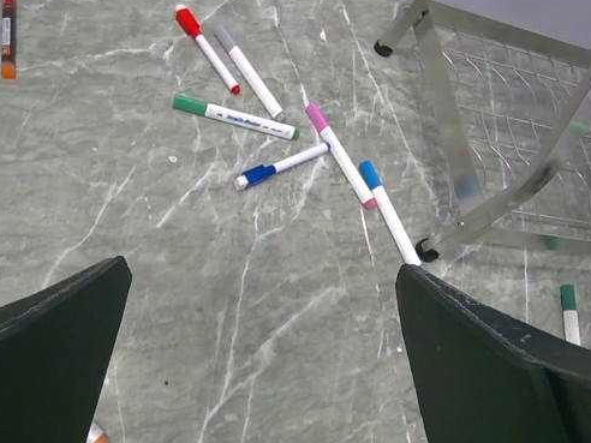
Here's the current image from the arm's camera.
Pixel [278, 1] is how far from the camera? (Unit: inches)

21 in

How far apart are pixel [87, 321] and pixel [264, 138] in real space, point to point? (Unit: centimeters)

35 cm

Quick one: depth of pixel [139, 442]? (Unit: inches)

12 in

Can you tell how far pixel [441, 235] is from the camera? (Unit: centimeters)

44 cm

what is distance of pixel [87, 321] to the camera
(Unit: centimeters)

12 cm

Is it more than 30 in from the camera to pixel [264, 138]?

no

